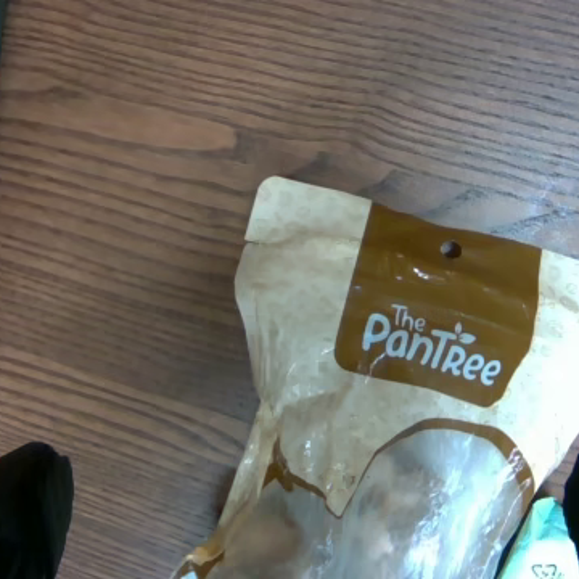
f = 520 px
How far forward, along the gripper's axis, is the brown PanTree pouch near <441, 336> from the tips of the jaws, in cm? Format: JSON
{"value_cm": 8.6}

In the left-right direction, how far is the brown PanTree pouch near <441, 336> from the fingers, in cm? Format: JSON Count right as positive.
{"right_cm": 4.5}

